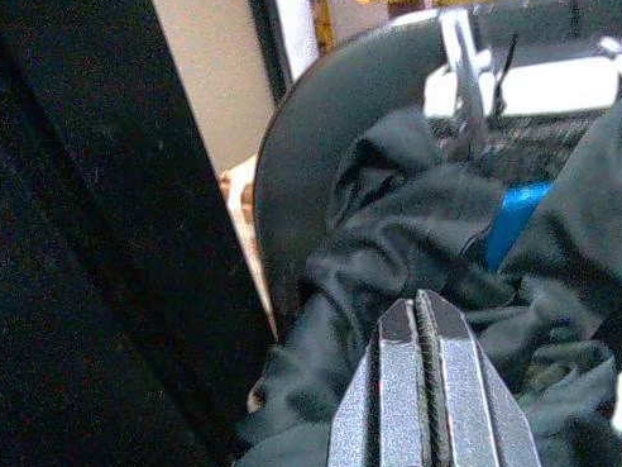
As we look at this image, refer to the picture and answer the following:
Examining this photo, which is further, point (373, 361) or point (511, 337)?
point (511, 337)

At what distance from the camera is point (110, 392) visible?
21.9cm

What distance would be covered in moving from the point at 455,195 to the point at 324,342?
0.103m

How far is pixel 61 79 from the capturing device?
0.201 meters

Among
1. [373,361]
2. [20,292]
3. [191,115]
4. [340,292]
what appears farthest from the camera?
[191,115]

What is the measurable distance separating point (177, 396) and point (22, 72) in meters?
0.167

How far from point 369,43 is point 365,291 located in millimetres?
191

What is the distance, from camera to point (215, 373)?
12.29 inches

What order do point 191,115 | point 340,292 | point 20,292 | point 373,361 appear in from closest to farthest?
point 373,361, point 20,292, point 340,292, point 191,115

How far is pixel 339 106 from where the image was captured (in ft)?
1.156

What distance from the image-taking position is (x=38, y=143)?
0.190 meters

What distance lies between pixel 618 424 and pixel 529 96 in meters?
0.208

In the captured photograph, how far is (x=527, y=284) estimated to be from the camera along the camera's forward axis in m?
0.266

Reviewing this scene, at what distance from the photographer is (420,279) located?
0.247 metres

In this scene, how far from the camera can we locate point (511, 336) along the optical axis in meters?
0.240

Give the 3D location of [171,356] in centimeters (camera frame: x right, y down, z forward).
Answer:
(-7.1, 6.3, 26.8)

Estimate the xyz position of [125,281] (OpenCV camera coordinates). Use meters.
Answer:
(-0.082, 0.022, 0.235)

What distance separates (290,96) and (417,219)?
16.3cm

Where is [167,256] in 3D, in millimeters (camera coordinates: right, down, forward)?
(-72, 12, 267)

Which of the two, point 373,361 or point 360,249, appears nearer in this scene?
point 373,361

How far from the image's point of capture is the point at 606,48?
31.4cm

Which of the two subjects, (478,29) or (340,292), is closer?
(340,292)

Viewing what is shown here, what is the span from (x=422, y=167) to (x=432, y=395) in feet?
0.688
